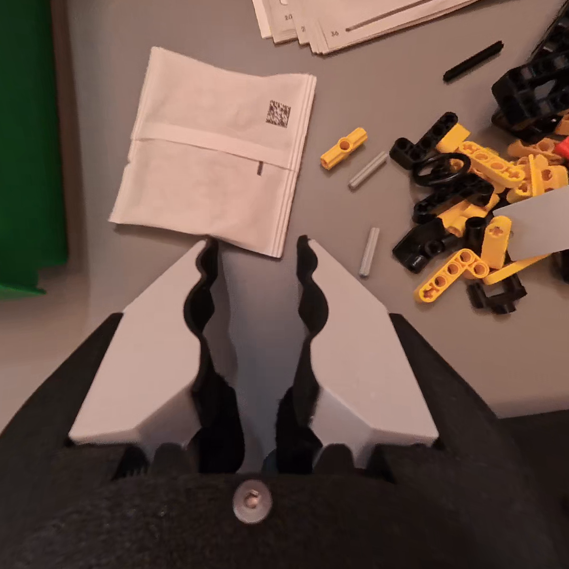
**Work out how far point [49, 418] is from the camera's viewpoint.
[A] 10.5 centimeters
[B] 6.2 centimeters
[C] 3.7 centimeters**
B

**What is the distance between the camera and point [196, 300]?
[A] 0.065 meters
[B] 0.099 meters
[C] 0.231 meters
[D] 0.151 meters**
B

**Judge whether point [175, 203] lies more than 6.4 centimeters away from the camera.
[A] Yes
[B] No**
A

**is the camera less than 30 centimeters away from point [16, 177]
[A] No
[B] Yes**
B

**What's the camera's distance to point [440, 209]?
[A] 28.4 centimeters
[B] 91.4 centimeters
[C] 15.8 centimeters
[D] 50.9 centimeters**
C

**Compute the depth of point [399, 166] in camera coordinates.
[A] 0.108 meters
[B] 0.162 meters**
B

